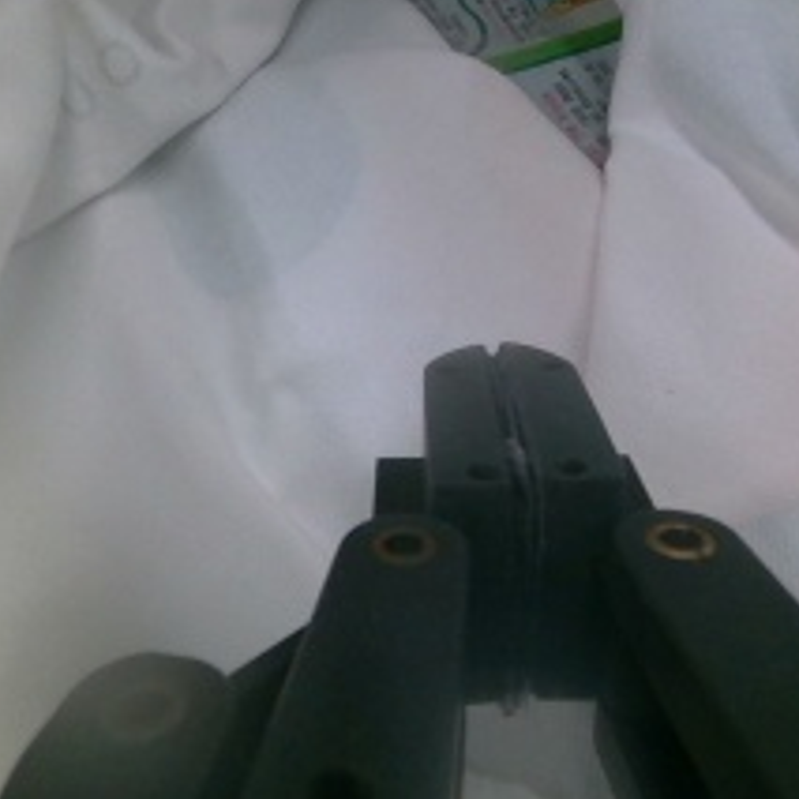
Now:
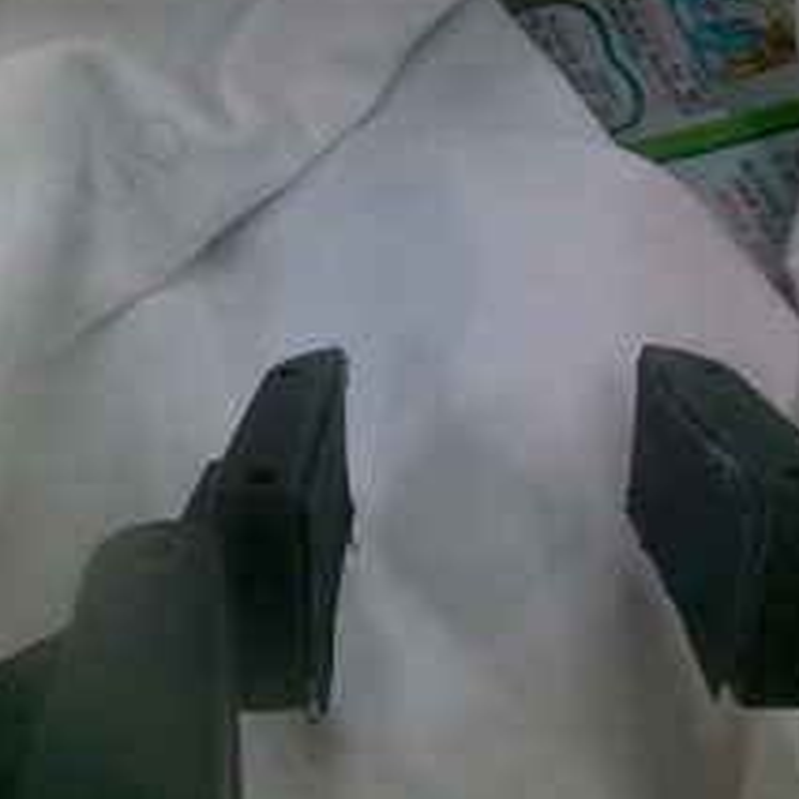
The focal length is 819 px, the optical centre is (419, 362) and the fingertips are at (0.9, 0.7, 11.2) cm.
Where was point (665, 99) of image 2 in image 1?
[504, 31]
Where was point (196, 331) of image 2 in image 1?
[149, 225]
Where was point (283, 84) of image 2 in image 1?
[205, 33]
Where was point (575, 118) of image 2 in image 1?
[435, 49]
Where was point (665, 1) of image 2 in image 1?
out of view
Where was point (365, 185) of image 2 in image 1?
[274, 103]
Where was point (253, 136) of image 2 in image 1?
[187, 65]
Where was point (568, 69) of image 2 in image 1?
[429, 14]
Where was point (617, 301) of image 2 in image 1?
[470, 186]
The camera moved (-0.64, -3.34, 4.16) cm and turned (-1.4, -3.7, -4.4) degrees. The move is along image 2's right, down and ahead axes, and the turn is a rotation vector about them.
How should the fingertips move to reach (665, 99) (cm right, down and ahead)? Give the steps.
Match in image 1: (504, 31)
Lens distortion: small
With the camera's turn undone = (504, 31) rotated by (1.4, 3.7, 4.4) degrees = (586, 14)
Shift in y = 14 - 99 = -85 px
Pixels from centre = 14 - 362 = -348 px
Depth = (focal length * move down - pixels from centre * move ahead) / shift = (819 * (-3.34) - (-348) * 4.16) / (-85) = (-2735.46 - (-1447.68)) / (-85) = -1287.78 / (-85) = 15.2 cm
Right of the camera = (x - centre x) * depth / focal length = (665 - 419) * 15.2 / 819 = 4.6 cm
Down from the camera = (y - centre y) * depth / focal length = (99 - 362) * 15.2 / 819 = -4.9 cm
From the fingertips = (right, down, depth) - fingertips = (4.6, -4.9, 15.2) - (0.9, 0.7, 11.2) = (3.7, -5.6, 4.0) cm
Between the fingers? no
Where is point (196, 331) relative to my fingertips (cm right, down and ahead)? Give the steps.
Match in image 1: (149, 225)
Lens distortion: small
With the camera's turn undone = (149, 225) rotated by (1.4, 3.7, 4.4) degrees = (217, 189)
Shift in y = 189 - 331 = -142 px
Pixels from centre = 189 - 362 = -173 px
Depth = (focal length * move down - pixels from centre * move ahead) / shift = (819 * (-3.34) - (-173) * 4.16) / (-142) = (-2735.46 - (-719.68)) / (-142) = -2015.78 / (-142) = 14.2 cm
Right of the camera = (x - centre x) * depth / focal length = (196 - 419) * 14.2 / 819 = -3.9 cm
Down from the camera = (y - centre y) * depth / focal length = (331 - 362) * 14.2 / 819 = -0.5 cm
From the fingertips = (right, down, depth) - fingertips = (-3.9, -0.5, 14.2) - (0.9, 0.7, 11.2) = (-4.8, -1.2, 3.0) cm
Between the fingers? no
